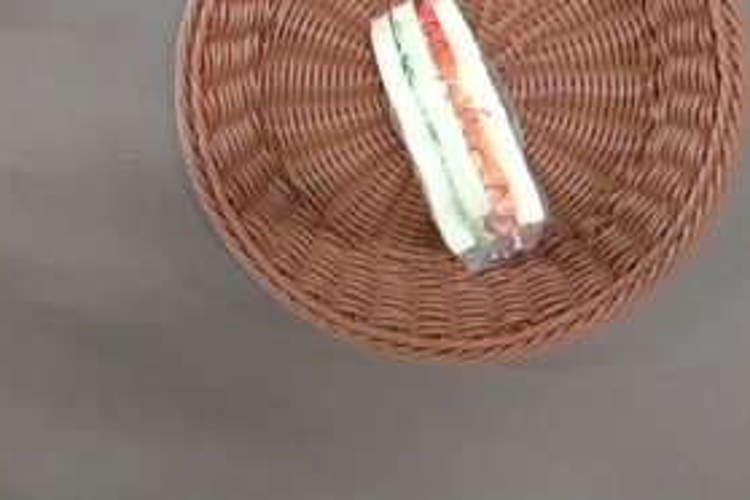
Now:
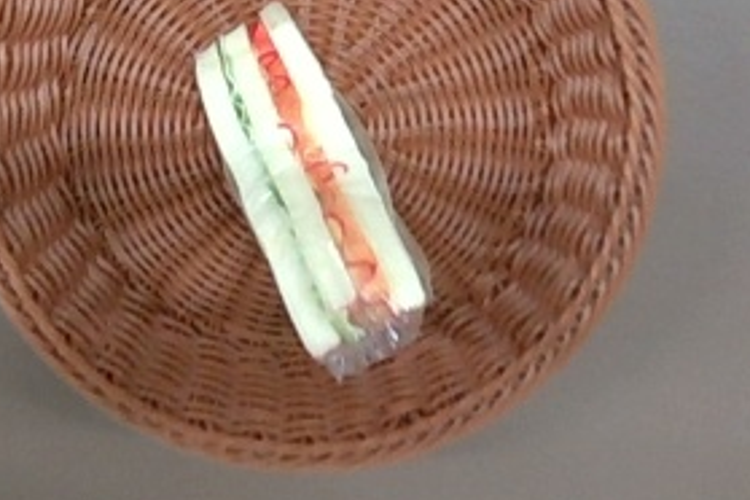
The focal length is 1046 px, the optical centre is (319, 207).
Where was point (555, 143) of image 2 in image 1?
[656, 112]
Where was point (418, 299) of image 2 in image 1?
[539, 217]
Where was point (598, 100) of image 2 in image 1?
[695, 78]
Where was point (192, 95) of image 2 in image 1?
[365, 53]
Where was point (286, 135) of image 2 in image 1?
[442, 86]
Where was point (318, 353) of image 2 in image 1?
[458, 252]
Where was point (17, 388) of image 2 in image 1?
[201, 282]
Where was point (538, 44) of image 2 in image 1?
[649, 30]
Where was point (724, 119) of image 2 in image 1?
out of view
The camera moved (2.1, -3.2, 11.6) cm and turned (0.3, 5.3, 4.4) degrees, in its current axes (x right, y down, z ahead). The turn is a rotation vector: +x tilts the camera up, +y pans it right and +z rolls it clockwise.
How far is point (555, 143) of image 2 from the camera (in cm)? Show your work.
Same point in image 1: (656, 112)
Lens distortion: small
Corrected for the turn = (656, 112) rotated by (-0.3, -5.3, -4.4) degrees = (544, 99)
Parallax in y = 99 - 143 = -44 px
Pixels from centre = 99 - 207 = -108 px
Depth = (focal length * move down - pixels from centre * move ahead) / parallax = (1046 * (-3.2) - (-108) * 11.6) / (-44) = (-3347.2 - (-1252.8)) / (-44) = -2094.4 / (-44) = 47.6 cm
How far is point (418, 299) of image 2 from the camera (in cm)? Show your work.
Same point in image 1: (539, 217)
Lens distortion: small
Corrected for the turn = (539, 217) rotated by (-0.3, -5.3, -4.4) degrees = (440, 209)
Parallax in y = 209 - 299 = -90 px
Pixels from centre = 209 - 207 = 2 px
Depth = (focal length * move down - pixels from centre * move ahead) / parallax = (1046 * (-3.2) - 2 * 11.6) / (-90) = (-3347.2 - 23.2) / (-90) = -3370.4 / (-90) = 37.4 cm
